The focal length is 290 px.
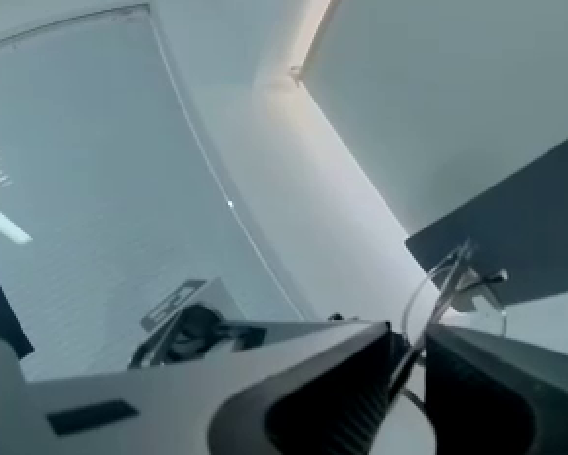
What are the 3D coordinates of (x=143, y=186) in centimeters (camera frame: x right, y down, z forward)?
(-40.8, -10.5, 89.0)

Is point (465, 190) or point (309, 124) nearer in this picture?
point (465, 190)

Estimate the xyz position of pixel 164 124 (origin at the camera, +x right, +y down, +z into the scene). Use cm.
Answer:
(-38.9, -30.6, 94.7)

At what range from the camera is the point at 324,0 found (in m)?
0.75

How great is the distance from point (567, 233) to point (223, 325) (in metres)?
0.48

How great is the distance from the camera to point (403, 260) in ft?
2.94

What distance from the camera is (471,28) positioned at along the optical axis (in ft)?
1.46

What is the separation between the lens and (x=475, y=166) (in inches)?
23.46

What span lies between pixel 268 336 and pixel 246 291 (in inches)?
27.39

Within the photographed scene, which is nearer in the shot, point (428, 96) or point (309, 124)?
point (428, 96)

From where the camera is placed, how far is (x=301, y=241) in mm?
878

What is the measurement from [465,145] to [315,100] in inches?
23.64

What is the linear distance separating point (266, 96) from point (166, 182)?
0.42 meters

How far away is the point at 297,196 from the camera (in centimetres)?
91.2

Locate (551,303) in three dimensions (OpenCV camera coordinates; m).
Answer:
(0.459, 0.166, 0.386)

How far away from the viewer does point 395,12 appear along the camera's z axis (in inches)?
23.20

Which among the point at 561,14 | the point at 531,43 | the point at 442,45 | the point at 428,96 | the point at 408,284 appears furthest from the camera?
the point at 408,284

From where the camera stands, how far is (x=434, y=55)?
55.5 cm

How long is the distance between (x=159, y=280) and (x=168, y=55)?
74.4 centimetres

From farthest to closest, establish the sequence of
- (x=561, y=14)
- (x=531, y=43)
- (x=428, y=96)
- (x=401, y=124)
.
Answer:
(x=401, y=124) > (x=428, y=96) > (x=531, y=43) > (x=561, y=14)

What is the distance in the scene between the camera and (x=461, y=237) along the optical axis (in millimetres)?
518

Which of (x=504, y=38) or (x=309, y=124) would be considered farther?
(x=309, y=124)

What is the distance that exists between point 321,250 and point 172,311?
0.69 metres
